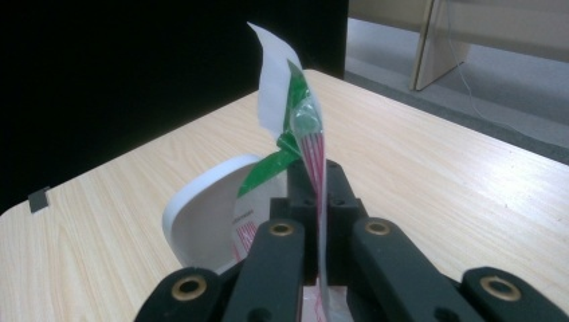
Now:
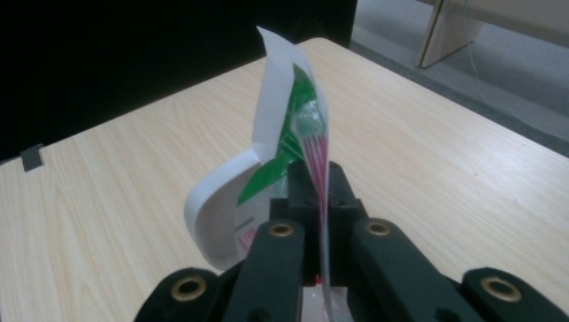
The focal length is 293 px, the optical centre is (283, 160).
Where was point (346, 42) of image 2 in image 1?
[341, 72]
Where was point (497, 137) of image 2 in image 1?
[483, 146]
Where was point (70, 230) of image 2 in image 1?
[71, 265]
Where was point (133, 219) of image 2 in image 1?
[132, 250]
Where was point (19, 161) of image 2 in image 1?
[26, 204]
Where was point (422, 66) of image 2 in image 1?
[416, 89]
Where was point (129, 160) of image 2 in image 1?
[129, 195]
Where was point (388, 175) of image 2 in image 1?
[378, 190]
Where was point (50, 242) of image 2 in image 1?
[52, 278]
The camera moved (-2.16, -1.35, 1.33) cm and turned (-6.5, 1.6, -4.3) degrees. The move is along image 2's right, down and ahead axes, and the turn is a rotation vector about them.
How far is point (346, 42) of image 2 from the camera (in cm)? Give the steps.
In image 1: (341, 72)
Lens distortion: small
Corrected for the turn = (341, 72) rotated by (6.5, -1.6, 4.3) degrees = (343, 40)
Disparity in x = 343 - 346 = -3 px, too small to triangulate
Depth ≈ 136.5 cm
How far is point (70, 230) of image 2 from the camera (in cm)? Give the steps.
In image 1: (71, 265)
Lens distortion: small
Corrected for the turn = (71, 265) rotated by (6.5, -1.6, 4.3) degrees = (59, 215)
Disparity in y = 215 - 230 = -15 px
Pixels from centre = 215 - 160 = 55 px
Depth = (focal length × move down - pixels from centre × move ahead) / disparity = (293 × (-1.35) - 55 × 1.33) / (-15) = (-395.55 - 73.15) / (-15) = -468.7 / (-15) = 31.2 cm
